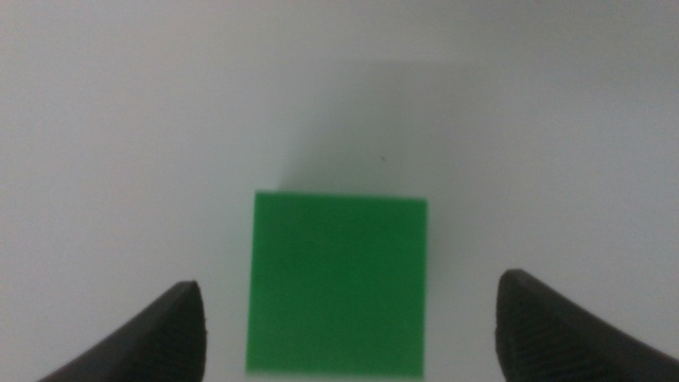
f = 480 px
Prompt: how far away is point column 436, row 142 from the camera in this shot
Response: 0.188 m

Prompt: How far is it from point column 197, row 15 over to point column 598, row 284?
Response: 0.187 m

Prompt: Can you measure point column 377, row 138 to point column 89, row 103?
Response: 0.111 m

